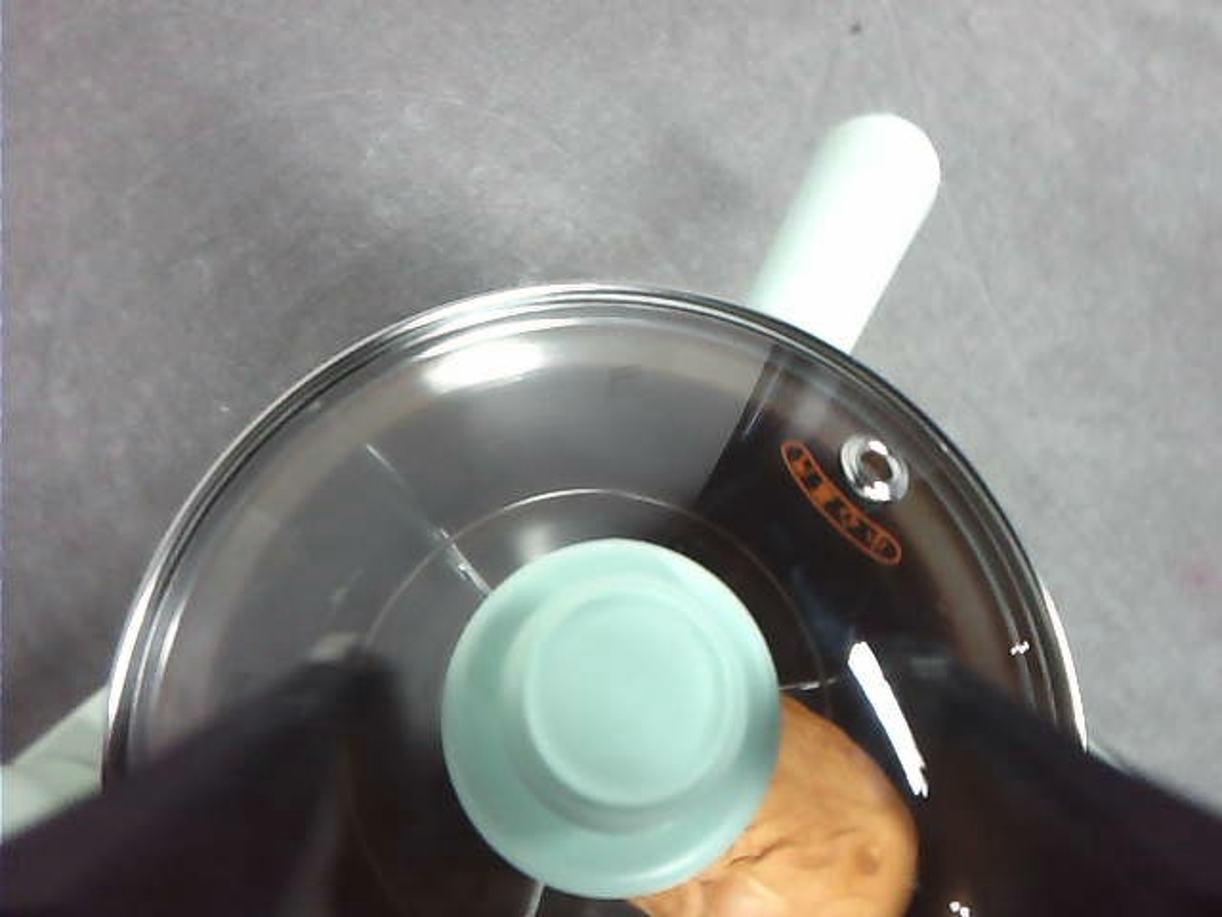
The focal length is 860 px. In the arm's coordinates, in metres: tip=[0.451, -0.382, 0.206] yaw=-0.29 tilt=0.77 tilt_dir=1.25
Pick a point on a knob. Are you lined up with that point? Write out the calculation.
Knob: pixel (611, 713)
Where the gripper would land, going straight down: (632, 667)
Offset right in the image ≈ -0.003 m
Offset up in the image ≈ -0.008 m
Image right, in the arm's axes = (cos(yaw), sin(yaw)) = (cos(-0.29), sin(-0.29)) = (0.958, -0.286)
Image up, in the arm's axes = (-sin(yaw), cos(yaw)) = (0.286, 0.958)
Move = offset right * image right + offset up * image up = -0.003 * (0.958, -0.286) + (-0.008) * (0.286, 0.958) = (-0.005, -0.007) m
New position = tip + move = (0.451, -0.382) + (-0.005, -0.007) = (0.446, -0.389) m
Length of the move = sqrt((-0.005)^2 + (-0.007)^2) = 0.009 m
Lined up (within 0.02 m)? 0.009 < 0.02, so yes
